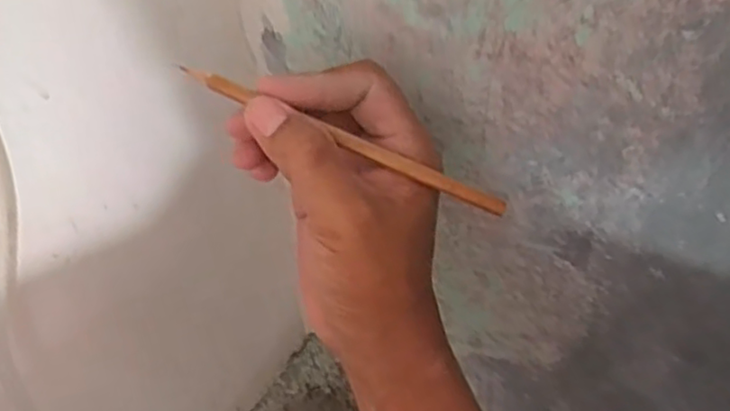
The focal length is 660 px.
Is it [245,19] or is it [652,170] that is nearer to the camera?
[652,170]

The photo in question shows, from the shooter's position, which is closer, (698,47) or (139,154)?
(698,47)

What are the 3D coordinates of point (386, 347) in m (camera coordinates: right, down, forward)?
(0.009, 0.063, 0.290)

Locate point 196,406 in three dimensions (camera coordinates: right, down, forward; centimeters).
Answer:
(-15.3, 18.2, 59.6)

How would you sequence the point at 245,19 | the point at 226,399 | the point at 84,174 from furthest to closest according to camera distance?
the point at 226,399 → the point at 245,19 → the point at 84,174

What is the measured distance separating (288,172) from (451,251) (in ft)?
0.642

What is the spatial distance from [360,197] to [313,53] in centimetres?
13.6

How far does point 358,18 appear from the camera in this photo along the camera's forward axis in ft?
1.069

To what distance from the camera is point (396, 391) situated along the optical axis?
29.8 centimetres

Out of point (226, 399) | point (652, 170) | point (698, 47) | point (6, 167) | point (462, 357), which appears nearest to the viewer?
point (698, 47)

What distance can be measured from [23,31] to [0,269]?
0.123 meters

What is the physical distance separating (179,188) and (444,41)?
0.201 meters

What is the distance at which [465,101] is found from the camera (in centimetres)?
31.9

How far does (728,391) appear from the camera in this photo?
1.145 ft

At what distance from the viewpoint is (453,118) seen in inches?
13.18

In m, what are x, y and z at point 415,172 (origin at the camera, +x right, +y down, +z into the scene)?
(0.022, -0.014, 0.282)

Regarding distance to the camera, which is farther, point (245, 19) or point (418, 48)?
point (245, 19)

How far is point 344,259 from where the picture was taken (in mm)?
268

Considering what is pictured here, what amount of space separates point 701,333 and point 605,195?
9.4cm

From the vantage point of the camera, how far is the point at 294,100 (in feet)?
0.910

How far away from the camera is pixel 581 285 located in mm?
366

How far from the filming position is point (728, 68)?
225 millimetres

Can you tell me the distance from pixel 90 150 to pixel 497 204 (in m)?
0.215
